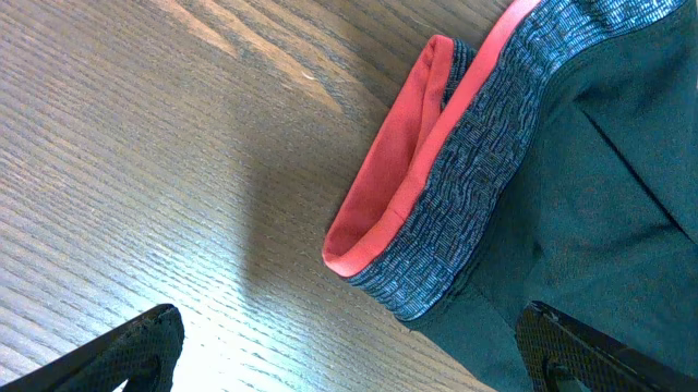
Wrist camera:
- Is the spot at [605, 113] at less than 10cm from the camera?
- Nope.
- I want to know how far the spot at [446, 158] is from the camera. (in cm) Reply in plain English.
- Somewhere near 17.1cm.
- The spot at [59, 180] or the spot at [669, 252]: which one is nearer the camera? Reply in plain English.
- Pretty sure it's the spot at [59, 180].
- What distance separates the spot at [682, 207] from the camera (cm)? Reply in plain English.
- The spot at [682, 207] sits about 20.5cm away.
